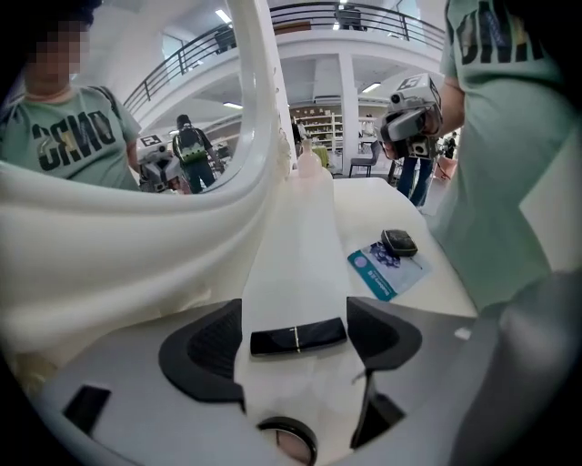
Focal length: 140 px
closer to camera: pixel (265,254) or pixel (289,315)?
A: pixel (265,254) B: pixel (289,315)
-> B
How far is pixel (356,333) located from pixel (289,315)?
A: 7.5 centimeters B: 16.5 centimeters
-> A
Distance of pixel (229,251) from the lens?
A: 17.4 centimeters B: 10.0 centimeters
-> B
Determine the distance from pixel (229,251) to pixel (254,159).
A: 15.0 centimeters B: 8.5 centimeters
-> A
